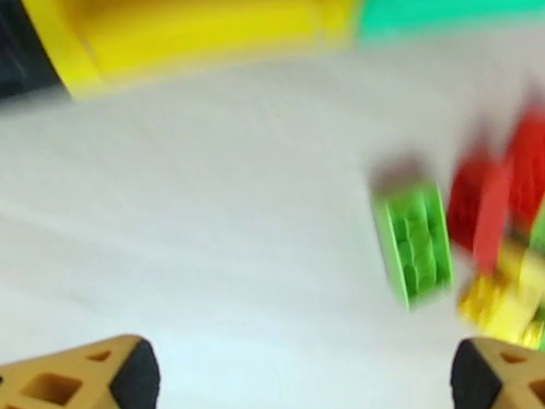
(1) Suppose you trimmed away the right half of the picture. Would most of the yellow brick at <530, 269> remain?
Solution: no
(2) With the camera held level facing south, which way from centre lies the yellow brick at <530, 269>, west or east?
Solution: west
